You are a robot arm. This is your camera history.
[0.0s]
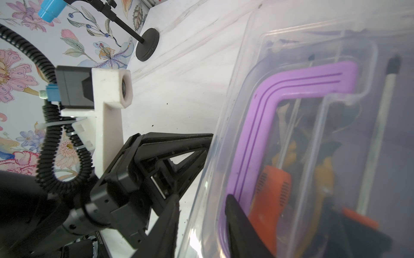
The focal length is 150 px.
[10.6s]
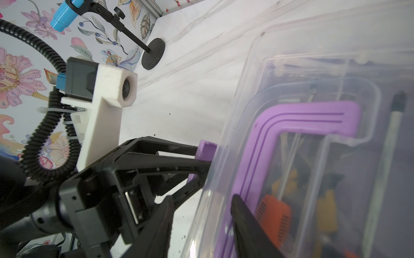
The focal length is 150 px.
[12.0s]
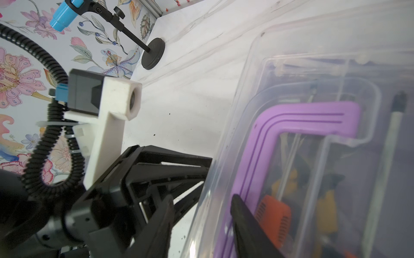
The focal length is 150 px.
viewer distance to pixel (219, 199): 10cm.
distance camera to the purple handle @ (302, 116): 9cm.
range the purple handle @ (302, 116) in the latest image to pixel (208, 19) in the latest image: 40cm.
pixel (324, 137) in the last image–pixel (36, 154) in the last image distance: 21cm.
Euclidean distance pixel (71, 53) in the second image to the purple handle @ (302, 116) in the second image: 68cm.
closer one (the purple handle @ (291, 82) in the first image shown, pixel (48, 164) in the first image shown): The purple handle @ (291, 82) in the first image shown.
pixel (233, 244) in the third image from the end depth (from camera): 8cm.
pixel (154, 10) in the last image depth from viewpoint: 62cm.
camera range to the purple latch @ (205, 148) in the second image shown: 16cm.
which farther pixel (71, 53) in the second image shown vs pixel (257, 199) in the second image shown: Pixel (71, 53) in the second image shown.
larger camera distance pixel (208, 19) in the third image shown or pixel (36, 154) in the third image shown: Pixel (208, 19) in the third image shown.
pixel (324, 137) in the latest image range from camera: 8cm.
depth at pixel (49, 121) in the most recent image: 12cm.
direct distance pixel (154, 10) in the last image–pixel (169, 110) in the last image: 50cm.
